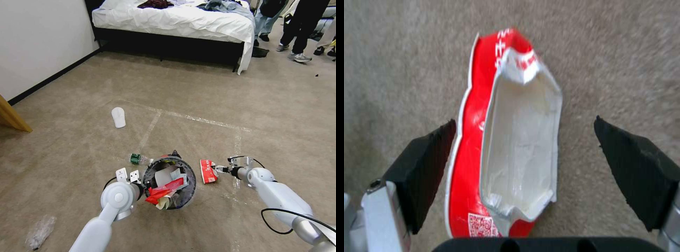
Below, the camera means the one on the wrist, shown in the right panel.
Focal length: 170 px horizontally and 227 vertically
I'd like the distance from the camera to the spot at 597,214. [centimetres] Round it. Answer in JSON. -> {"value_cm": 14}
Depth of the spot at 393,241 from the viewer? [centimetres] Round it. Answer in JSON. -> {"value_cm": 6}
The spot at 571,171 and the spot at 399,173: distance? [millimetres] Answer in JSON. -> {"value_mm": 130}
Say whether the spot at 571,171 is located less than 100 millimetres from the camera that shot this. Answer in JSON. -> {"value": false}
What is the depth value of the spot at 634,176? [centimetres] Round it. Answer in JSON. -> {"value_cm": 9}
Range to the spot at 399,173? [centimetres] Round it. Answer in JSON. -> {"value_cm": 7}
